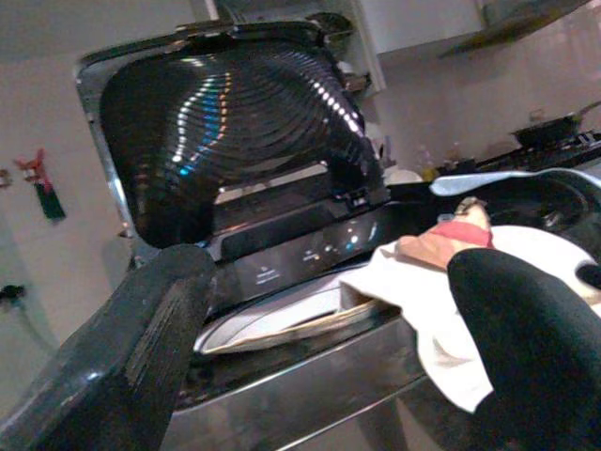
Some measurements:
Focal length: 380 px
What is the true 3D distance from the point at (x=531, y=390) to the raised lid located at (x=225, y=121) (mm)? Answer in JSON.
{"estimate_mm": 639}
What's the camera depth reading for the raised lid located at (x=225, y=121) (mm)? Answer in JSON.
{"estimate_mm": 647}
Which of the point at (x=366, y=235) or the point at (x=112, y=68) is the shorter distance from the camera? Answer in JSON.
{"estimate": "point at (x=112, y=68)"}
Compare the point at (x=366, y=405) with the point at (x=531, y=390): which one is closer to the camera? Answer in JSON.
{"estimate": "point at (x=531, y=390)"}
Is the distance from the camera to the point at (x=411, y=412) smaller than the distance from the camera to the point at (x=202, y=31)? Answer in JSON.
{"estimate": true}
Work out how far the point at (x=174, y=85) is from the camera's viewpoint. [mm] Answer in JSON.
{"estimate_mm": 653}
